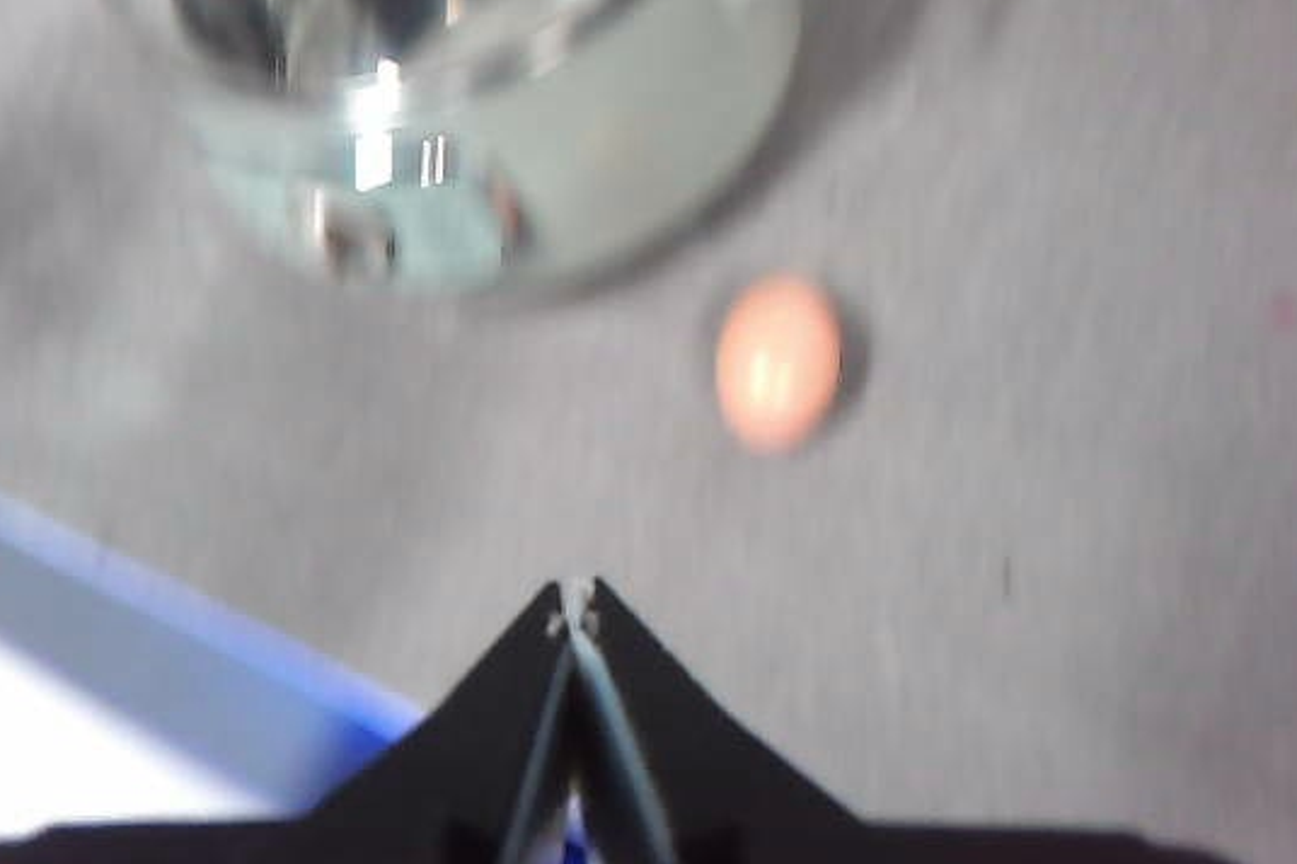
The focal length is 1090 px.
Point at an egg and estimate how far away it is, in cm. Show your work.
Pixel: (780, 342)
Endpoints: (779, 274), (779, 451)
Apparent size = 451 - 274 = 177 px
Real size ≈ 6.4 cm
Distance from the camera = focal length · real size / apparent size = 1090 · 6.4 / 177 = 39.4 cm
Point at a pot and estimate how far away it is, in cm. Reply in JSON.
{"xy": [494, 85], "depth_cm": 32.7}
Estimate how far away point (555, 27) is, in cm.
32.3
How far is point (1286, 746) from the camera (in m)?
0.319
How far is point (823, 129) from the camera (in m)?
0.449
